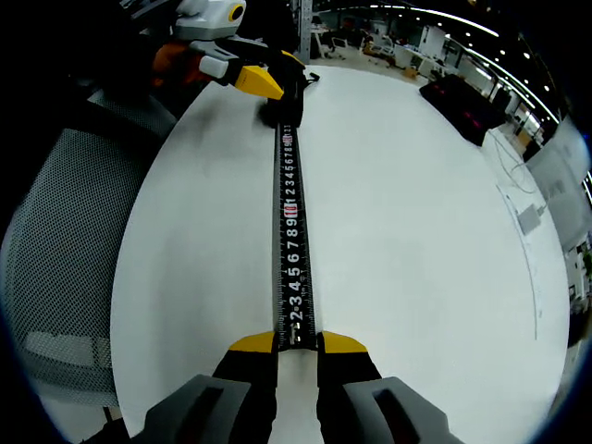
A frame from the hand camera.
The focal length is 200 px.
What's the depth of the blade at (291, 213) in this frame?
It's about 0.152 meters away.
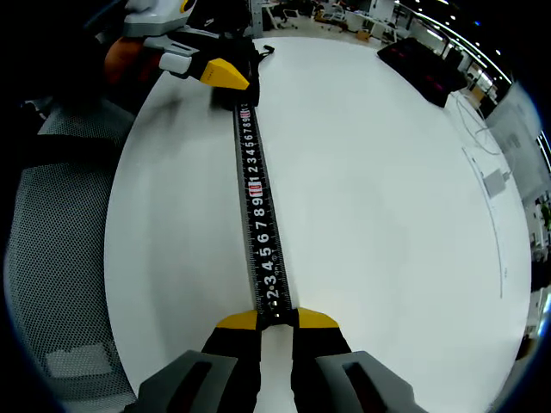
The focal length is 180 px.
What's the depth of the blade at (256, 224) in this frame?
It's about 0.124 meters away.
